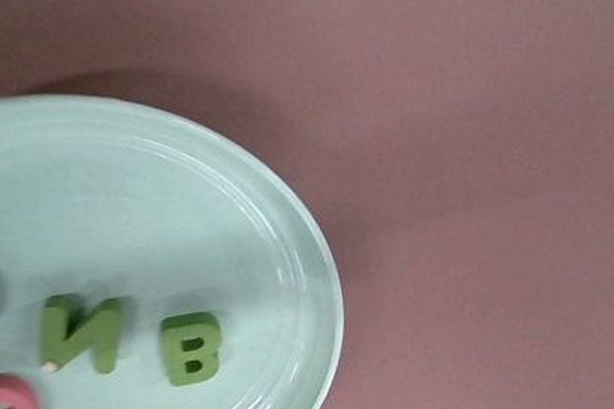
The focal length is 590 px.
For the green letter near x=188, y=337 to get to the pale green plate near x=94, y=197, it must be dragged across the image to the left.
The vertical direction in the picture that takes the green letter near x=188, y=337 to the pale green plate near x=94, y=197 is up.
